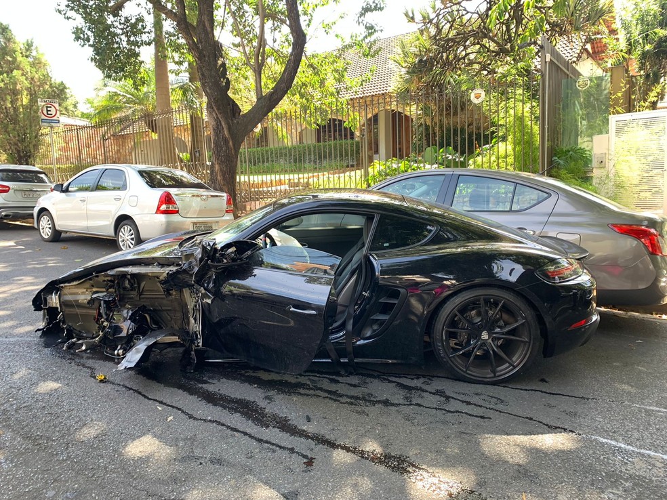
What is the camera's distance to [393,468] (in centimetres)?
263

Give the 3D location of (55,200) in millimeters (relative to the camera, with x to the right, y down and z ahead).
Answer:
(-5496, -984, 9906)

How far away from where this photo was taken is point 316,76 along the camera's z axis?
14.2 metres

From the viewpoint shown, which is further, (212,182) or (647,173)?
(212,182)

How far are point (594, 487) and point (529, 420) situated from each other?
65 centimetres

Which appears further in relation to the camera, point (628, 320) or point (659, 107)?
point (659, 107)

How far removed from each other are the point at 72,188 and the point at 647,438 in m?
9.87

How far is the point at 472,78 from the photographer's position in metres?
12.0

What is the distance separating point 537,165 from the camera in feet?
31.7

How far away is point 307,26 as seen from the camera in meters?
13.5

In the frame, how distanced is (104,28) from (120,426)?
37.8 ft

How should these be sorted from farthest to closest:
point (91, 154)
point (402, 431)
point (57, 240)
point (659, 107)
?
point (91, 154) > point (659, 107) > point (57, 240) > point (402, 431)

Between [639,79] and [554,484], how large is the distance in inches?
581

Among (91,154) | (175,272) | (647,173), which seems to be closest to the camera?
(175,272)

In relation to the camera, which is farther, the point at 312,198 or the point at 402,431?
the point at 312,198

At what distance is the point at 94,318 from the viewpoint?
3.95 meters

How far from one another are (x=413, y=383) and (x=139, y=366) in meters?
2.00

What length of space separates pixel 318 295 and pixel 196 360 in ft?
3.84

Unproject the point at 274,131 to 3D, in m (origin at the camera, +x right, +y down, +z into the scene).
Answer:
(-1.60, -3.21, 13.52)

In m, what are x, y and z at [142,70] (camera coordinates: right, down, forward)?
(-5.07, -4.78, 13.33)

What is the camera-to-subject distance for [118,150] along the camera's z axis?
54.5 ft

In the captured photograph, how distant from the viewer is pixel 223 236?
12.8 feet

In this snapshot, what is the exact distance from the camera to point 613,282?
452 centimetres
